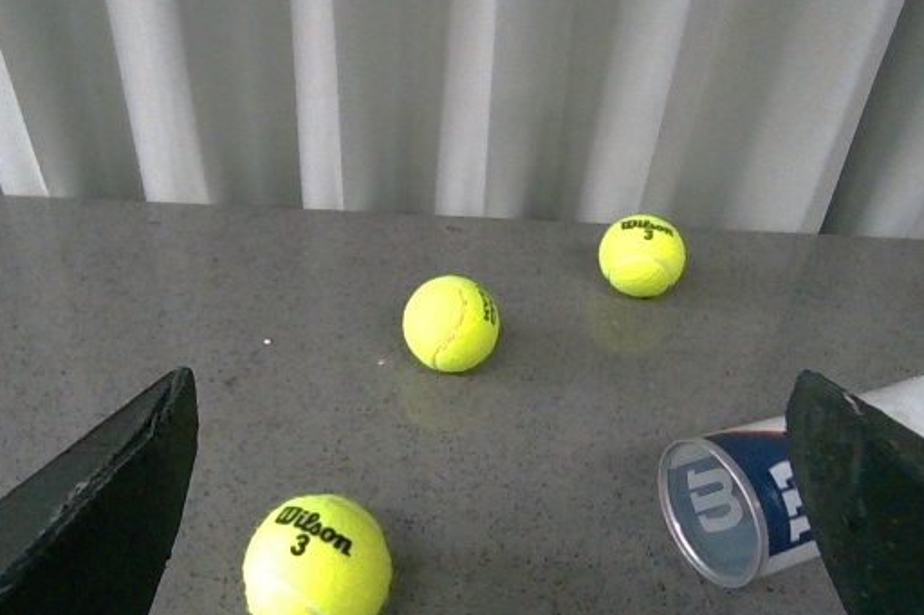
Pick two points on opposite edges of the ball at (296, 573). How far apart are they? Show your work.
Actual size ≈ 6.6 cm
Edge pixels: (244, 573), (390, 573)
Size in the image = 390 - 244 = 146 px
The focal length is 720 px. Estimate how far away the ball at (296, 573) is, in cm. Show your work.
Depth = focal length * actual size / size in the image = 720 * 6.6 / 146 = 32.5 cm
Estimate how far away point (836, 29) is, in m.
0.606
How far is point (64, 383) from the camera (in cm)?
48.3
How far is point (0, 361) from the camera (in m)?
0.500
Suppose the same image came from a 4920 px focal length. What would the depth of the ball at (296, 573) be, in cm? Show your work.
Depth = focal length * actual size / size in the image = 4920 * 6.6 / 146 = 222.4 cm
